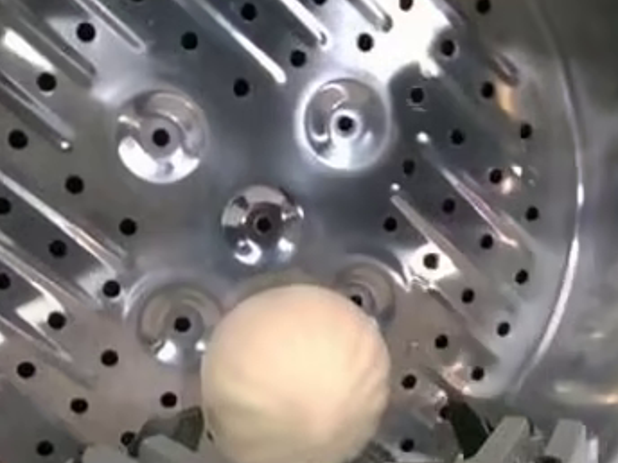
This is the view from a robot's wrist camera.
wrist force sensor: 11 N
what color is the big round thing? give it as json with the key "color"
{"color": "cream"}
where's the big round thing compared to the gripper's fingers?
it's between the gripper's fingers.
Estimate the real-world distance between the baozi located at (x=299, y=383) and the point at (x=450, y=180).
The 3D distance between the baozi located at (x=299, y=383) and the point at (x=450, y=180) comes to 102 millimetres.
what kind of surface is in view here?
shiny metal with lots of holes
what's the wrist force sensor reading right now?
the wrist force sensor reads 11 N.
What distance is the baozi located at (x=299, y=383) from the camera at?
Seen from the camera, the baozi located at (x=299, y=383) lies at a depth of 201 millimetres.
